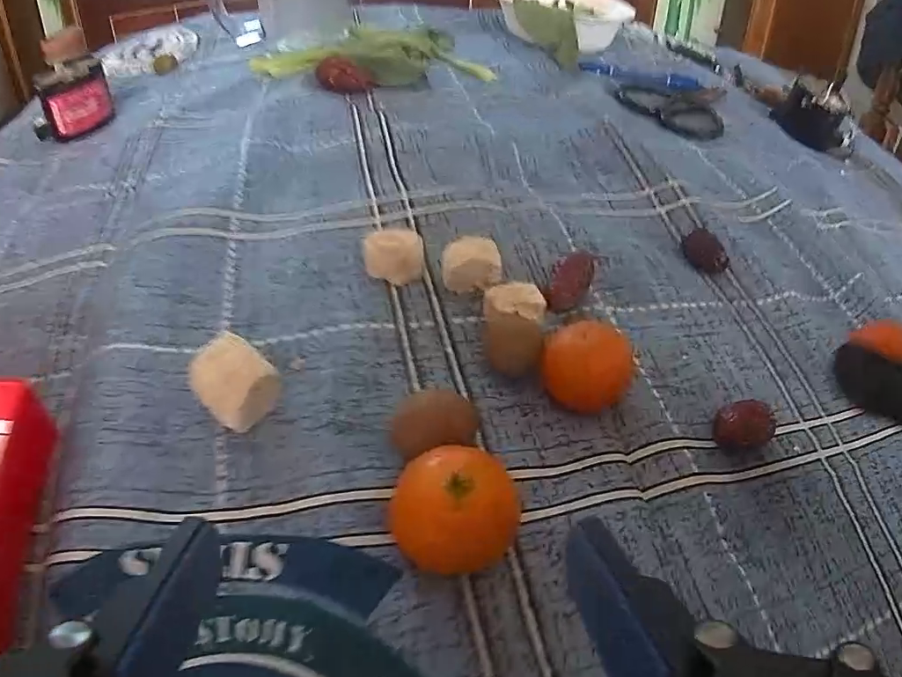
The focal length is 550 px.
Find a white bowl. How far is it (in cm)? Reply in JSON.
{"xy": [601, 32], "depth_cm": 41.6}
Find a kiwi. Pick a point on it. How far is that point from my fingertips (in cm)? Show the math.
Where the fingertips would meet: at (392, 521), depth: about 13.1 cm
Kiwi: at (435, 423), depth: about 15.8 cm
Ahead = object depth - fingertip depth = 15.8 - 13.1 = 2.7 cm
Right of the fingertips: about 1.2 cm
Down from the fingertips: about -2.2 cm
Straight-line distance = sqrt(ahead^2 + right^2 + down^2) = sqrt(2.7^2 + 1.2^2 + (-2.2)^2) = 3.7 cm
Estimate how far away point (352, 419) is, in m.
0.18
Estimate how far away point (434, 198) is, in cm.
25.9
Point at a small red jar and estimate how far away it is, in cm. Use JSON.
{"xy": [74, 101], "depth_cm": 32.2}
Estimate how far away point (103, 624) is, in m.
0.07
